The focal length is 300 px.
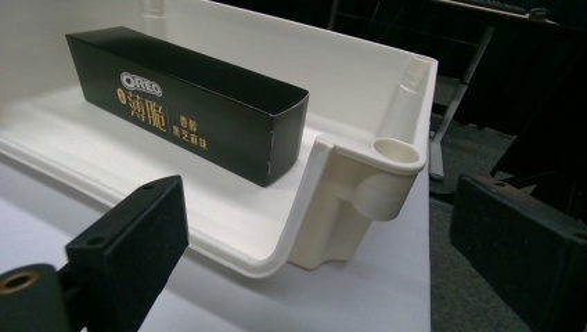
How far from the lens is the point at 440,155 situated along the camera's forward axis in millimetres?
1628

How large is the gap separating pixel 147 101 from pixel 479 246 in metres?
0.214

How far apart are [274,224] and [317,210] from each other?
0.060 meters

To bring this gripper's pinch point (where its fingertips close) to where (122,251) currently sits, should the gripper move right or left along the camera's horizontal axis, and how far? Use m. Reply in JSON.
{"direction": "left", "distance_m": 0.044}

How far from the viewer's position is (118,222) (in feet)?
0.214

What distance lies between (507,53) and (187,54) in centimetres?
217.6

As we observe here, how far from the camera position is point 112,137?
221 millimetres

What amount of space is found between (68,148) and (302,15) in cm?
182.5

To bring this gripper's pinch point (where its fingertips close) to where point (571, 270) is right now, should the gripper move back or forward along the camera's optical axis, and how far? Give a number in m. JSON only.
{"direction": "back", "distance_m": 0.054}

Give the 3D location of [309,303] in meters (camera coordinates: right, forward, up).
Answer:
(0.008, 0.141, -0.065)

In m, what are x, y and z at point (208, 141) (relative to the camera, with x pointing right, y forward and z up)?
(-0.057, 0.203, 0.016)

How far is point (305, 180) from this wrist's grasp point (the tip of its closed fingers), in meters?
0.010

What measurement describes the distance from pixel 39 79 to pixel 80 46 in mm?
58

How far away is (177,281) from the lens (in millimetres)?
139

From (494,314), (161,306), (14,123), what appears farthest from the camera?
(494,314)

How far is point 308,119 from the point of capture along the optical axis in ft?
0.963

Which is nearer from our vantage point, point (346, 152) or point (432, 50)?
point (346, 152)

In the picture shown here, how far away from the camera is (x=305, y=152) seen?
0.806 ft

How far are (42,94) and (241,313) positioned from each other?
0.252 meters

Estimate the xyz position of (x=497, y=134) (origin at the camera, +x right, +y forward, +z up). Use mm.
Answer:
(1434, 2094, 217)

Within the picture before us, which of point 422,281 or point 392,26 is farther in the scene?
point 392,26

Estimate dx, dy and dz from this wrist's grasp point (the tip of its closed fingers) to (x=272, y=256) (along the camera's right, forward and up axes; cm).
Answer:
(-1.7, 0.3, -2.8)

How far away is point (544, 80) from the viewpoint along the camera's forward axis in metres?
1.815

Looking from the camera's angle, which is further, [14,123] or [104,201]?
[14,123]

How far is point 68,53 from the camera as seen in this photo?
0.257 m

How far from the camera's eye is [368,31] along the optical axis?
175.5 centimetres

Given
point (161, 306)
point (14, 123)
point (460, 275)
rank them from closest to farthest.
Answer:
point (161, 306) → point (14, 123) → point (460, 275)
